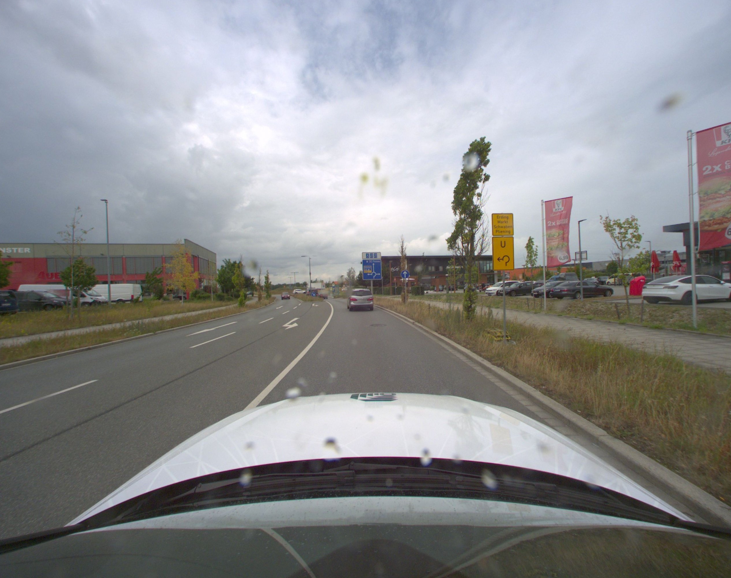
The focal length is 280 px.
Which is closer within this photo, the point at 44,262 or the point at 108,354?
the point at 108,354

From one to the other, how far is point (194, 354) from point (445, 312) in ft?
27.0

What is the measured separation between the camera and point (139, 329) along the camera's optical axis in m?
12.0

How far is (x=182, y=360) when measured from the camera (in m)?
6.58

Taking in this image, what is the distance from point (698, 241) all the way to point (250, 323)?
18.6 metres

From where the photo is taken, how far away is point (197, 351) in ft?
25.1

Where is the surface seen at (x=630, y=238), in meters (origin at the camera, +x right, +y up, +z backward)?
(12.06, 2.27, -12.46)

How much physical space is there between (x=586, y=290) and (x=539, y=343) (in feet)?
67.0

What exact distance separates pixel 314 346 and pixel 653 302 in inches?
812

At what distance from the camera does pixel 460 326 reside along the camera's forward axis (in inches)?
334

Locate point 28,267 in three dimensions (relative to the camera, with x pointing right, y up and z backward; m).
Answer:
(-61.48, 3.80, -51.89)

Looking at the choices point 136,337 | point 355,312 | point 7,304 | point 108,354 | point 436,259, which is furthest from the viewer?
point 436,259

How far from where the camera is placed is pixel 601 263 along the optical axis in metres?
13.7

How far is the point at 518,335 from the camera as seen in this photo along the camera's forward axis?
782cm

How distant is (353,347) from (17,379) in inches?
276

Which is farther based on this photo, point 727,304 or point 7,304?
point 7,304

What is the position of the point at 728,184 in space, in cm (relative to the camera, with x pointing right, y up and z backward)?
(1163, 329, -872)

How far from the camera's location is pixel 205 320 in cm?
1710

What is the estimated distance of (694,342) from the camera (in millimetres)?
5914

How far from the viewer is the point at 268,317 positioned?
17.9 metres

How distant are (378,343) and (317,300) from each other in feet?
103

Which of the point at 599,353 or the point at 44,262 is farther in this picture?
the point at 44,262

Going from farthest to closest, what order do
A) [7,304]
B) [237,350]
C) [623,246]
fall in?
[7,304], [623,246], [237,350]
